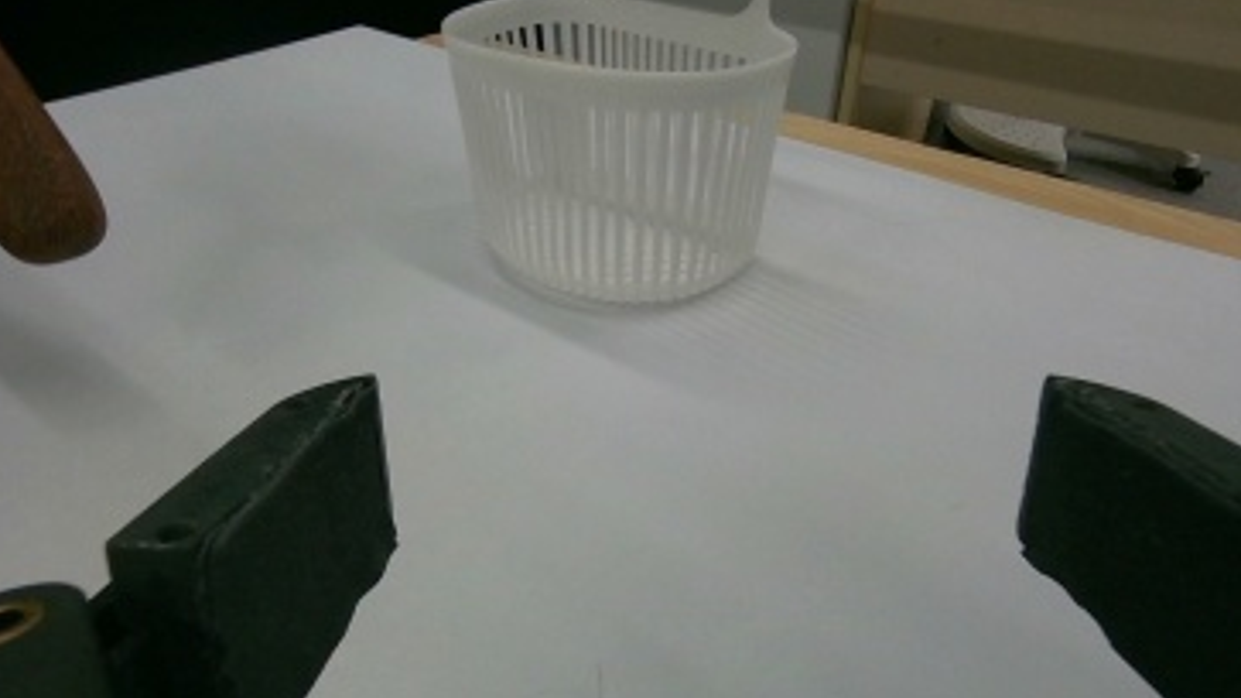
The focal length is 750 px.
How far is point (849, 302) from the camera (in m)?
0.307
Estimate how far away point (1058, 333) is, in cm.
29.0
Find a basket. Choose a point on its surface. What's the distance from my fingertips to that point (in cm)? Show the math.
Where the fingertips would meet: pixel (696, 405), depth ~ 11.2 cm
Basket: pixel (620, 90), depth ~ 24.2 cm
Ahead = object depth - fingertip depth = 24.2 - 11.2 = 13.0 cm
Right of the fingertips ~ -1.4 cm
Down from the fingertips ~ -9.5 cm
Distance = sqrt(ahead**2 + right**2 + down**2) = sqrt(13.0**2 + (-1.4)**2 + (-9.5)**2) = 16.2 cm
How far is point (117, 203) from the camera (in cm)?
37.5
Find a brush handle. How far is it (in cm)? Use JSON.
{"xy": [11, 155], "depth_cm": 21.4}
